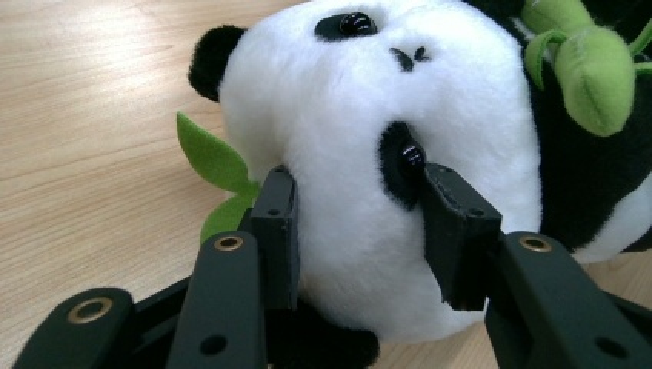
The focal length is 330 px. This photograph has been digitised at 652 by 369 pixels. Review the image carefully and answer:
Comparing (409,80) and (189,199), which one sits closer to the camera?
(409,80)

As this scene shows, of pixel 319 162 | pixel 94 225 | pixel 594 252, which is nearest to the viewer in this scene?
pixel 319 162

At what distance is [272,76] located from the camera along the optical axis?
0.097 m

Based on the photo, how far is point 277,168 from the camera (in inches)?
3.80

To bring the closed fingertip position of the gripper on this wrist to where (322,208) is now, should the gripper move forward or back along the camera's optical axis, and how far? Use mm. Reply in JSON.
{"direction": "back", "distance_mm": 23}

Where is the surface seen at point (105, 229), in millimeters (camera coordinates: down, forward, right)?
(19, 141, -94)

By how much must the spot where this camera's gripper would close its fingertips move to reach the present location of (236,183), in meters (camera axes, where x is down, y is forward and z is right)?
(-0.002, 0.017, -0.044)

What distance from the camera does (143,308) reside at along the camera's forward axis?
2.57 inches

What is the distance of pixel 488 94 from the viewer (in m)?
0.104

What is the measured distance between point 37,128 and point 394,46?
171 millimetres

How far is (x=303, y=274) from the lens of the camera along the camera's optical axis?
0.304 feet

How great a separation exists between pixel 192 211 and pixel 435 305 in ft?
0.377

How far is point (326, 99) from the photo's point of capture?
9.7 cm

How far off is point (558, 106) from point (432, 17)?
0.163 ft

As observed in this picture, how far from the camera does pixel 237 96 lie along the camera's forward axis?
10.1 centimetres

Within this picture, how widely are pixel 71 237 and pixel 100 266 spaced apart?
18 millimetres

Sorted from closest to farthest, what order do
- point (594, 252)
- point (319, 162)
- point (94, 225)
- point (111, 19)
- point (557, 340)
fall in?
1. point (557, 340)
2. point (319, 162)
3. point (594, 252)
4. point (94, 225)
5. point (111, 19)

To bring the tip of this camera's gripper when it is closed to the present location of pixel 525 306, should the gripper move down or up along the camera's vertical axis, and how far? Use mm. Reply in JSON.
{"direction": "down", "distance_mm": 19}

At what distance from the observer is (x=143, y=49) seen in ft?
0.688

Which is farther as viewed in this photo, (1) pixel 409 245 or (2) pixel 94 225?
(2) pixel 94 225

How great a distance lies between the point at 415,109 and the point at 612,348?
6.7cm

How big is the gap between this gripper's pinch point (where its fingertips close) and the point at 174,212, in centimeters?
9.1

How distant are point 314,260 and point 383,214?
0.073 ft

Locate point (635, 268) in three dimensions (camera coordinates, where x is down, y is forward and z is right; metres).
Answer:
(0.055, 0.217, 0.203)

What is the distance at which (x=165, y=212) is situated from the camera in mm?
153

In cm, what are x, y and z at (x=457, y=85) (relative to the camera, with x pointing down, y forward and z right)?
(-3.1, 10.3, 4.1)

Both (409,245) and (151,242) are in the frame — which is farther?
(151,242)
